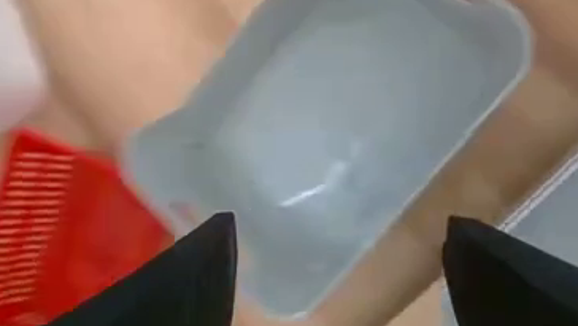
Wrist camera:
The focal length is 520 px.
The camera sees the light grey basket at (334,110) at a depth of 341 mm.
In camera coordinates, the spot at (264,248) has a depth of 350 mm.
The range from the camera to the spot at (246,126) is 358 mm.
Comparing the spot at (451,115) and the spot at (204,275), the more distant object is the spot at (451,115).
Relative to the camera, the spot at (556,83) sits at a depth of 304 mm.
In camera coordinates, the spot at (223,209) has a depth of 339 mm.
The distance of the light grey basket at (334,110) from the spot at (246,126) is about 62 mm.
